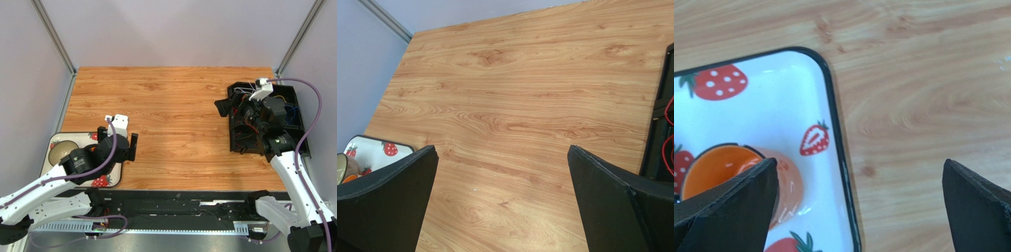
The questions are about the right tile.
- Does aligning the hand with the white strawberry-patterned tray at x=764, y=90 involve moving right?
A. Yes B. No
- B.
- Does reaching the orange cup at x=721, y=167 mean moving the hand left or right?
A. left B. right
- A.
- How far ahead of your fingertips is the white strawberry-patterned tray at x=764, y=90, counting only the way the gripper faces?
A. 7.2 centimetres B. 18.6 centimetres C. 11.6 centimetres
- B.
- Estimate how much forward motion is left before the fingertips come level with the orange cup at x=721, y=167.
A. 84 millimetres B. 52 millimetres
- A.
